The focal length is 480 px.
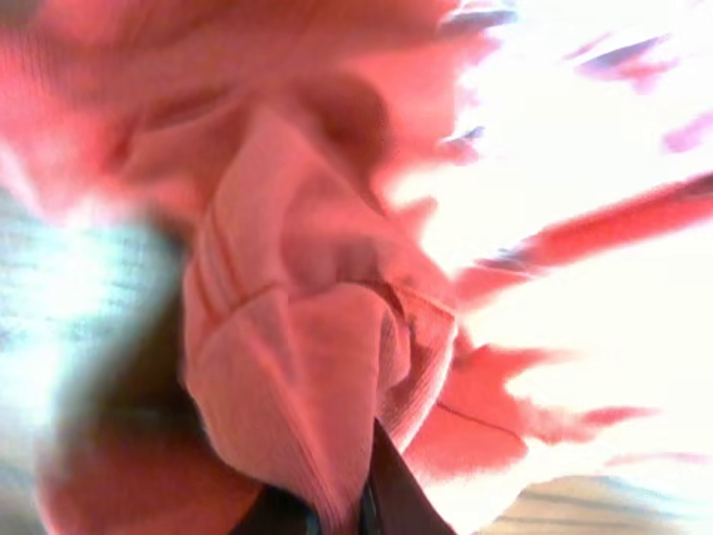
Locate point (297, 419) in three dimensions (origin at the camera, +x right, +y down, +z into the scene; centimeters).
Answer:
(-1.0, 2.6, 8.2)

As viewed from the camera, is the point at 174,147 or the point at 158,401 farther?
the point at 158,401

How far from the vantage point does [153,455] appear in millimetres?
183

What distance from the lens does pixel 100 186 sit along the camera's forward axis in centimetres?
15.3

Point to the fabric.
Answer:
(305,370)

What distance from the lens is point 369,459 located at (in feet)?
0.24

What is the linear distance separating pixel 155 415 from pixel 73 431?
0.096ft

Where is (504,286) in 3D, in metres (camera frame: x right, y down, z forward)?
(0.063, 0.008, 0.210)

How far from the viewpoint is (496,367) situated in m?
0.22

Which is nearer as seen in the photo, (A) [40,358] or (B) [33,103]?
(B) [33,103]

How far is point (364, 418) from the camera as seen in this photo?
84 mm

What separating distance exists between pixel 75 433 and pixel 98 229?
0.259 feet

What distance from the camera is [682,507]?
302mm

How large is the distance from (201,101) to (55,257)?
0.07m

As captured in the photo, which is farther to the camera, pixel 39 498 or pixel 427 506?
pixel 39 498

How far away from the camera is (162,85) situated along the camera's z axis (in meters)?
0.15

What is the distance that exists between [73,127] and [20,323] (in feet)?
0.23

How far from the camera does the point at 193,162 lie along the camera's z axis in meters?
0.15
